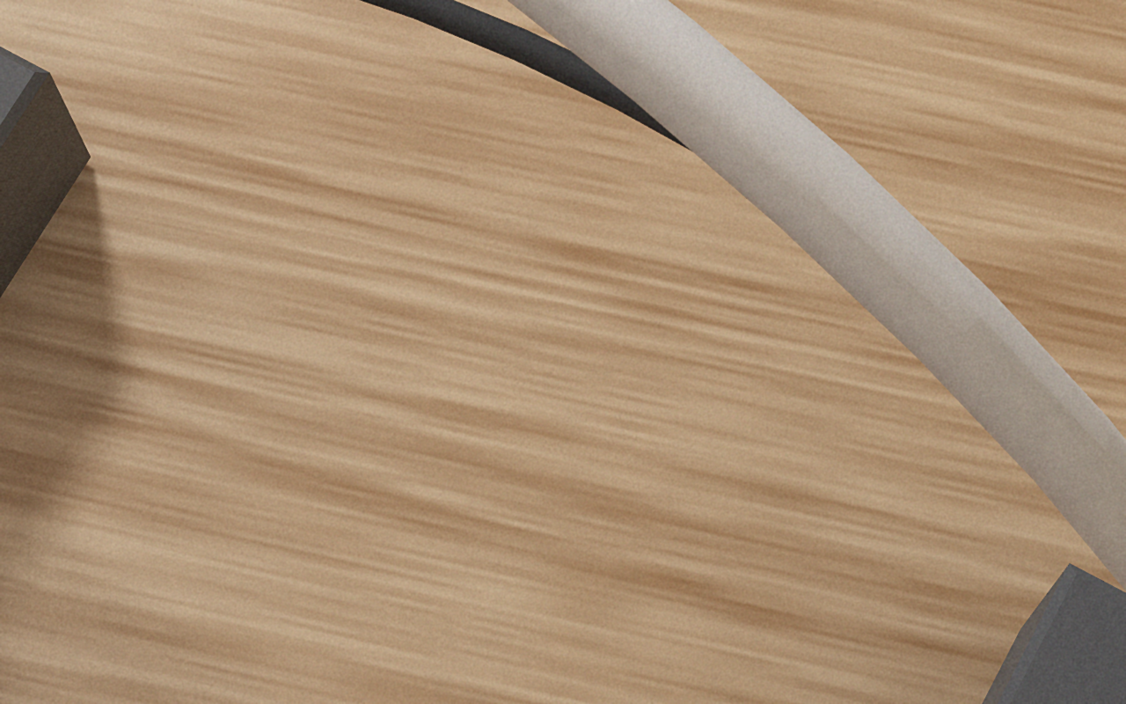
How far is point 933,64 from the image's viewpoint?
0.626 m

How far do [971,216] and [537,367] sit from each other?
0.335 feet

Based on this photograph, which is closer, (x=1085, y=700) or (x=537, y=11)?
(x=537, y=11)

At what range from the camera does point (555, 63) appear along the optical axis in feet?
1.480

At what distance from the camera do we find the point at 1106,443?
34.0 cm

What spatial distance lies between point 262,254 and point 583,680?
0.119 metres

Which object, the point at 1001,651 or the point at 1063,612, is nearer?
the point at 1063,612

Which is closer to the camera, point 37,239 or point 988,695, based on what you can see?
point 988,695

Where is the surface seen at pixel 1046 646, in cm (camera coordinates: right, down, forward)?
(9.0, 5.5, 51.9)

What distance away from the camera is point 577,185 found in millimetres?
619

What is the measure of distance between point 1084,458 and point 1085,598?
18.8cm

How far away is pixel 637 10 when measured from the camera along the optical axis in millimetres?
331

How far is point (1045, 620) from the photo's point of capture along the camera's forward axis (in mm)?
521

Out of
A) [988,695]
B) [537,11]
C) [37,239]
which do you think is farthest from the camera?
[37,239]

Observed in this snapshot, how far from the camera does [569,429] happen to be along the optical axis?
23.71 inches

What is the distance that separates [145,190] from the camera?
0.619 meters

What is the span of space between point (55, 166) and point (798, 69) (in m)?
0.166

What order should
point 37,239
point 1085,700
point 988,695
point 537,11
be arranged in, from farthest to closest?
1. point 37,239
2. point 988,695
3. point 1085,700
4. point 537,11

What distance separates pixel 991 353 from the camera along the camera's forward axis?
333 mm

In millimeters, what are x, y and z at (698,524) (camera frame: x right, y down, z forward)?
(29, 37, 596)

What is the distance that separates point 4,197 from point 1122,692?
0.822 feet

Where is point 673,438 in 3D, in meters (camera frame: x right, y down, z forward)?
(0.024, 0.019, 0.601)
